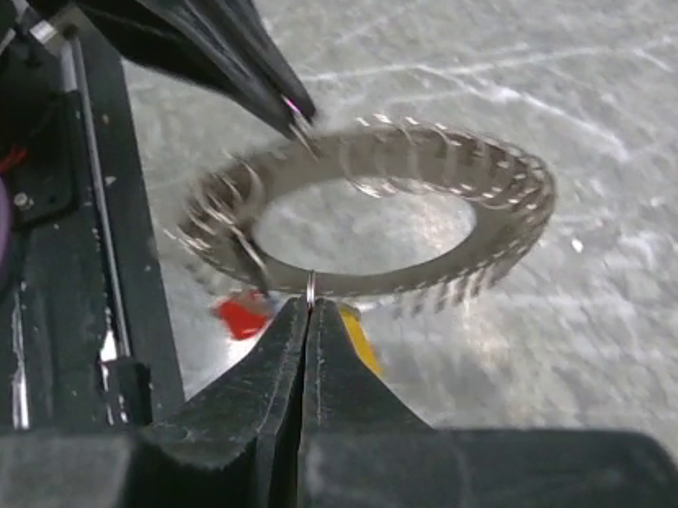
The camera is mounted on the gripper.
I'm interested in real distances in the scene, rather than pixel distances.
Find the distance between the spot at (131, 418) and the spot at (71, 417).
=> 0.040 m
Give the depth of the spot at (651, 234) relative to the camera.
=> 0.382 m
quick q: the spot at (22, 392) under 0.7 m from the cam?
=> Yep
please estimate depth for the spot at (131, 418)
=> 0.392 m
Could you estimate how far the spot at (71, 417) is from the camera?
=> 0.399 m
